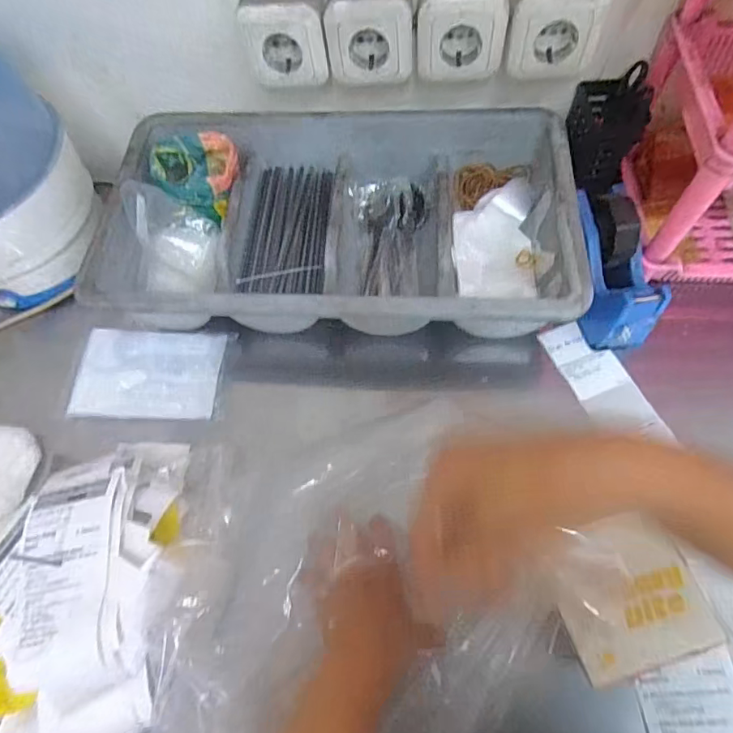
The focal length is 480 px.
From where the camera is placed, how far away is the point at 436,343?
1.927 feet

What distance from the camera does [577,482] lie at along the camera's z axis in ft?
0.884

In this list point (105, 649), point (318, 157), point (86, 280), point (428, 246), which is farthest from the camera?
point (318, 157)

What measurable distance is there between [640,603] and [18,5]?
2.735ft

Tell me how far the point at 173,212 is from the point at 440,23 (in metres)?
0.336

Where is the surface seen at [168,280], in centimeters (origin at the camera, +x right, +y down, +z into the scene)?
(-22.5, -9.8, 54.9)

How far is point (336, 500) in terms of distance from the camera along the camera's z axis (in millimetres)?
447

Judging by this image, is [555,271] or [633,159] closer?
[555,271]

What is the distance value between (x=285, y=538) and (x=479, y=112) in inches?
20.55

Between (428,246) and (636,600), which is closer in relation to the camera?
(636,600)

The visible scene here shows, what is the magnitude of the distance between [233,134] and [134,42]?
0.143m

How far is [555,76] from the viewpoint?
19.00 inches

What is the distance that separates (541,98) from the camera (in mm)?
556

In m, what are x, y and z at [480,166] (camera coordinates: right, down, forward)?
(0.145, -0.255, 0.616)

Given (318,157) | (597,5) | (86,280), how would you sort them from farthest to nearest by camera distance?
(318,157) → (86,280) → (597,5)

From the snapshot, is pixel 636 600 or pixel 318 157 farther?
pixel 318 157

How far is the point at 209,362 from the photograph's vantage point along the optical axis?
20.45 inches

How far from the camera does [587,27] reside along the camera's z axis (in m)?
0.435

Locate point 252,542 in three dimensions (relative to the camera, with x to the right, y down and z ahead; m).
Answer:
(-0.105, 0.163, 0.446)

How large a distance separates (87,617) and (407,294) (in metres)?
0.415

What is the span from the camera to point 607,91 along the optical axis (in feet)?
1.745

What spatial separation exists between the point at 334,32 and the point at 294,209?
0.627 ft

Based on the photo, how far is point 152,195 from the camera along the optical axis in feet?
1.741
